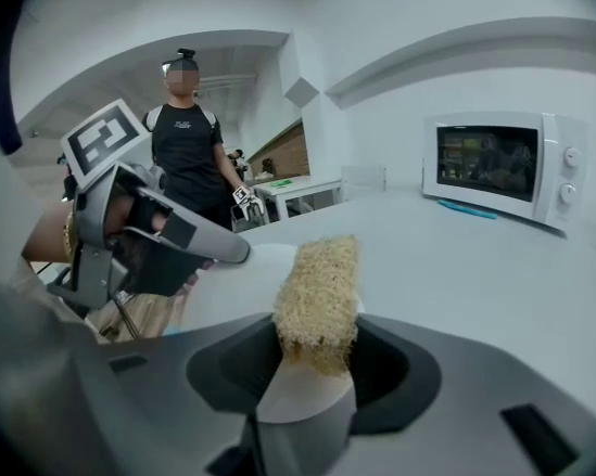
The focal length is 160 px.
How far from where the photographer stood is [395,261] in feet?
0.695

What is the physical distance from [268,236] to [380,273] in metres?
0.253

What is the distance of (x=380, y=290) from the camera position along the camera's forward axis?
0.174m

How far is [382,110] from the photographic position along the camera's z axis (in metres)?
0.842

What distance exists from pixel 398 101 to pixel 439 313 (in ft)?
3.896

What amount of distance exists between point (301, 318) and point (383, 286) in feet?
0.425

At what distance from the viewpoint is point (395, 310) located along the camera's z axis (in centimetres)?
14.5

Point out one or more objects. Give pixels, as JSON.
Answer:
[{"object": "scrubber", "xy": [315, 283]}]

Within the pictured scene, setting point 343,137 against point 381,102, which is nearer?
point 381,102

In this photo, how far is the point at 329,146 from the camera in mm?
1278

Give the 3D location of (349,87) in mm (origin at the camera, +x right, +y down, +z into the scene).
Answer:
(377, -1174, 955)

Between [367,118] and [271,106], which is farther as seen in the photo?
[271,106]

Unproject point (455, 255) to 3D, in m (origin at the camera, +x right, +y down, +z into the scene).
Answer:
(0.237, 0.029, 0.186)

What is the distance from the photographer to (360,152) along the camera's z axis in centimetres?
117.1

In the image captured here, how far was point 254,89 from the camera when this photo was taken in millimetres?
2538

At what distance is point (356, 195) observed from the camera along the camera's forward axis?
3.234 feet

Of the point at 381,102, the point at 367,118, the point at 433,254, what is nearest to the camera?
the point at 433,254
